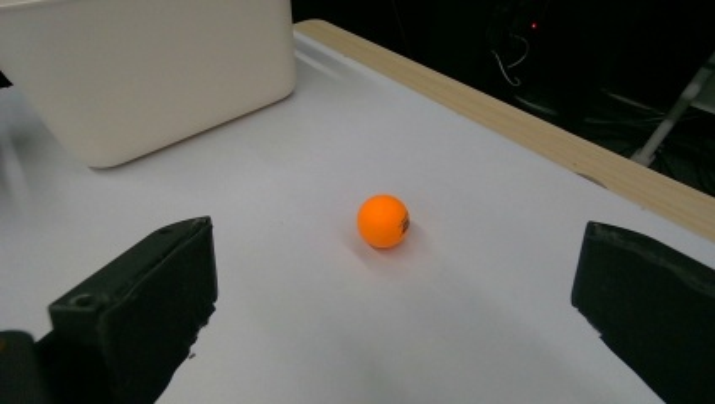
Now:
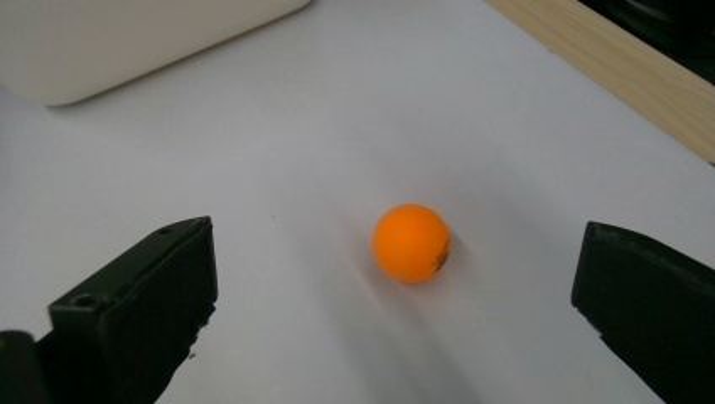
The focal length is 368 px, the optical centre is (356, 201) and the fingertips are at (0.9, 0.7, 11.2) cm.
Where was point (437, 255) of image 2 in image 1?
[401, 219]
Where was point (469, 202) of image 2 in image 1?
[420, 202]
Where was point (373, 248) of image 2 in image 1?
[356, 225]
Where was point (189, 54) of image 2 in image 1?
[207, 128]
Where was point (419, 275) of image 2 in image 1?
[390, 238]
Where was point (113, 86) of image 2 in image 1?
[150, 151]
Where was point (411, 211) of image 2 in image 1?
[380, 196]
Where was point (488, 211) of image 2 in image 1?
[433, 206]
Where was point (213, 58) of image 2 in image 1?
[223, 131]
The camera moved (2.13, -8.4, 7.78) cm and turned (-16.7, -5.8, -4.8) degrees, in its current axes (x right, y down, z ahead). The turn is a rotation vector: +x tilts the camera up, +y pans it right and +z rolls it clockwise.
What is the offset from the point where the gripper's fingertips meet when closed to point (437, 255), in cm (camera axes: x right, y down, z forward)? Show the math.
Same point in image 1: (401, 219)
Lens distortion: small
Without the rotation = (401, 219) rotated by (16.7, 5.8, 4.8) degrees = (444, 115)
Parallax in y = 115 - 255 = -140 px
Pixels from centre = 115 - 201 = -86 px
Depth = (focal length * move down - pixels from centre * move ahead) / parallax = (368 * (-8.4) - (-86) * 7.78) / (-140) = (-3091.2 - (-669.08)) / (-140) = -2422.12 / (-140) = 17.3 cm
Right of the camera = (x - centre x) * depth / focal length = (437 - 356) * 17.3 / 368 = 3.8 cm
Down from the camera = (y - centre y) * depth / focal length = (255 - 201) * 17.3 / 368 = 2.5 cm
From the fingertips = (right, down, depth) - fingertips = (3.8, 2.5, 17.3) - (0.9, 0.7, 11.2) = (2.9, 1.8, 6.1) cm
Between the fingers? no
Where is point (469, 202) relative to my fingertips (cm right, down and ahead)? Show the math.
Same point in image 1: (420, 202)
Lens distortion: small
Without the rotation = (420, 202) rotated by (16.7, 5.8, 4.8) degrees = (467, 98)
Parallax in y = 98 - 202 = -104 px
Pixels from centre = 98 - 201 = -103 px
Depth = (focal length * move down - pixels from centre * move ahead) / parallax = (368 * (-8.4) - (-103) * 7.78) / (-104) = (-3091.2 - (-801.34)) / (-104) = -2289.86 / (-104) = 22.0 cm
Right of the camera = (x - centre x) * depth / focal length = (469 - 356) * 22.0 / 368 = 6.8 cm
Down from the camera = (y - centre y) * depth / focal length = (202 - 201) * 22.0 / 368 = 0.1 cm
From the fingertips = (right, down, depth) - fingertips = (6.8, 0.1, 22.0) - (0.9, 0.7, 11.2) = (5.9, -0.6, 10.8) cm
Between the fingers? no
